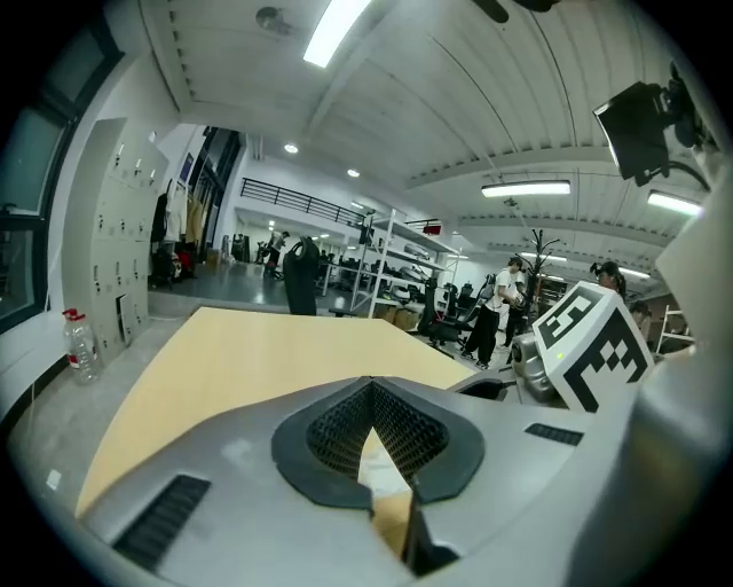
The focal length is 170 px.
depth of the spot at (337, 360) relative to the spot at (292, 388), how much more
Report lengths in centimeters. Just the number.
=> 16.8
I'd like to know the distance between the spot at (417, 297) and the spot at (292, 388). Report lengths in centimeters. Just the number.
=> 323.8
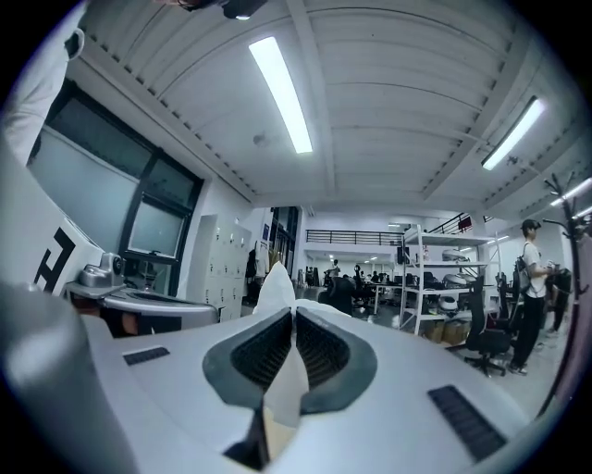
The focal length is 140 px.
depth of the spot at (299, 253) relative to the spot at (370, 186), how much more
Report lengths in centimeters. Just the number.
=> 236.6
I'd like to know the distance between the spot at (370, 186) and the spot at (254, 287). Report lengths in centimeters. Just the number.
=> 319.3
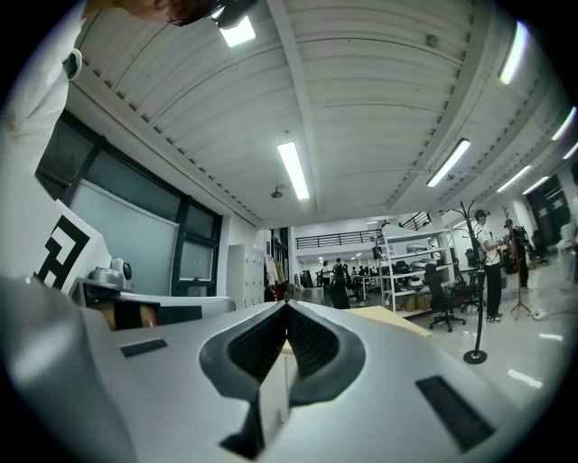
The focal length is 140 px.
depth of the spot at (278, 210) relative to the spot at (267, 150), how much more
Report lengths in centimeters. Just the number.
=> 171.8
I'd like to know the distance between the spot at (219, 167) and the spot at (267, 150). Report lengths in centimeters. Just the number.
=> 86.1
